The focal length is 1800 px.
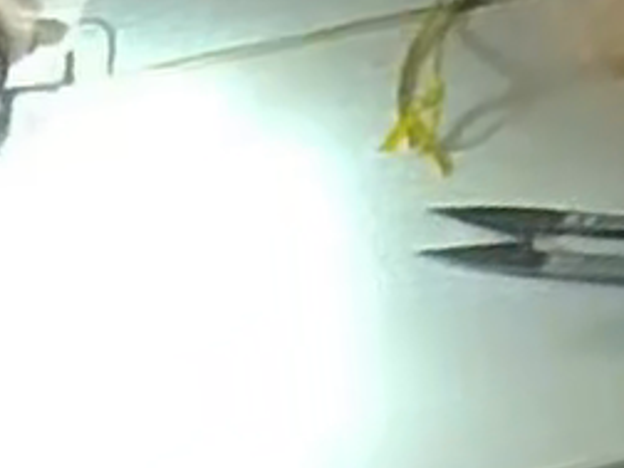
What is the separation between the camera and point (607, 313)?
0.422 metres

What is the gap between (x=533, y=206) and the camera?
1.499ft

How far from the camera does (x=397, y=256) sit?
0.448 m

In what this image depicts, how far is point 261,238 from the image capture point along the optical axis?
1.490 feet

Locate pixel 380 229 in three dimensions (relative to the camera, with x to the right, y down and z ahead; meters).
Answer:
(0.017, -0.001, 0.455)

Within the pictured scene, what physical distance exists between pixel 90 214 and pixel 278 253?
48mm

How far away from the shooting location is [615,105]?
474 millimetres

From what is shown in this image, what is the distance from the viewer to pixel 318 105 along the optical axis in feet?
1.634

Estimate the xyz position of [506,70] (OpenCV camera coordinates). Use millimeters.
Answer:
(54, -45, 495)

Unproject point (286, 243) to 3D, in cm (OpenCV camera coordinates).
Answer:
(-0.6, 0.2, 45.2)

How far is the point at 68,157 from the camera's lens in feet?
1.565

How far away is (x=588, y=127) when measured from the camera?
47.3 centimetres

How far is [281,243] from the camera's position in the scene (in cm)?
45.2

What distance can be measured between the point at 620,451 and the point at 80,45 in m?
0.217
